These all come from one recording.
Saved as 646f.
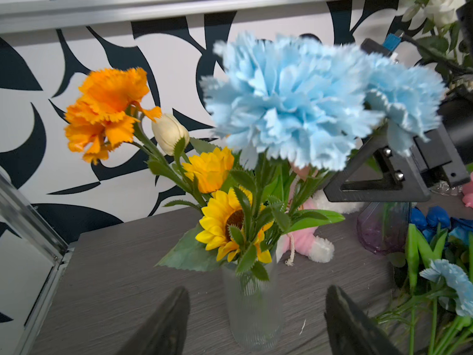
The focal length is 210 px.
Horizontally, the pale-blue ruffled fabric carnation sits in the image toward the right.
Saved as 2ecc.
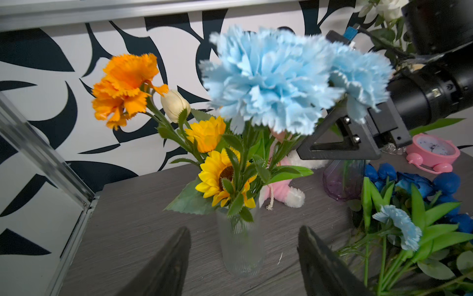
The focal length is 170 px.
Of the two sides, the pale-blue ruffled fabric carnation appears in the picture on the right.
